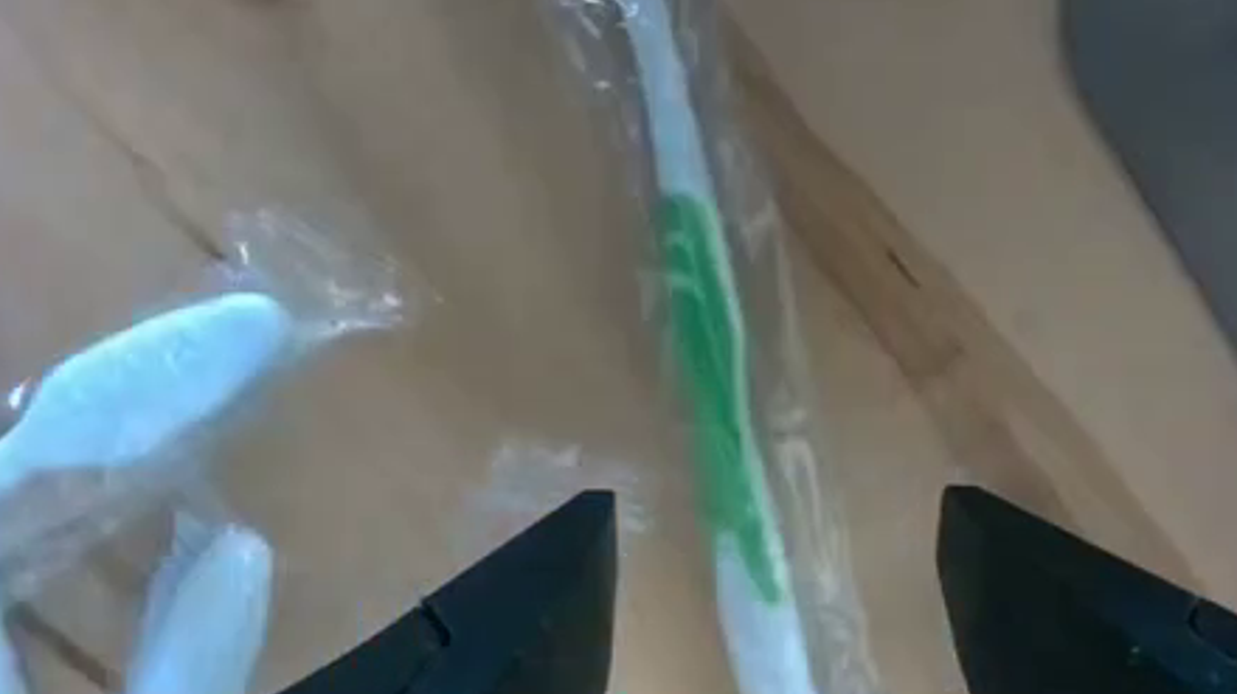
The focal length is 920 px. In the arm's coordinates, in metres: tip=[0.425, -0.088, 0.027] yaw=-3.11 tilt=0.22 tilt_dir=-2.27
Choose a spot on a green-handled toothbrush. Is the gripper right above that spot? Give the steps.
Green-handled toothbrush: at (763, 630)
Where the gripper would land: (752, 463)
Offset right in the picture ≈ 0.002 m
Offset up in the picture ≈ -0.027 m
Picture right, in the arm's axes = (cos(yaw), sin(yaw)) = (cos(-3.11), sin(-3.11)) = (-1.000, -0.032)
Picture up, in the arm's axes = (-sin(yaw), cos(yaw)) = (0.032, -1.000)
Move = offset right × picture right + offset up × picture up = 0.002 × (-1.000, -0.032) + (-0.027) × (0.032, -1.000) = (-0.003, 0.027) m
Target = tip + move = (0.425, -0.088) + (-0.003, 0.027) = (0.422, -0.061) m
Length of the move = √((-0.003)² + 0.027²) = 0.027 m
Lined up (within 0.02 m)? 0.027 ≥ 0.02, so no
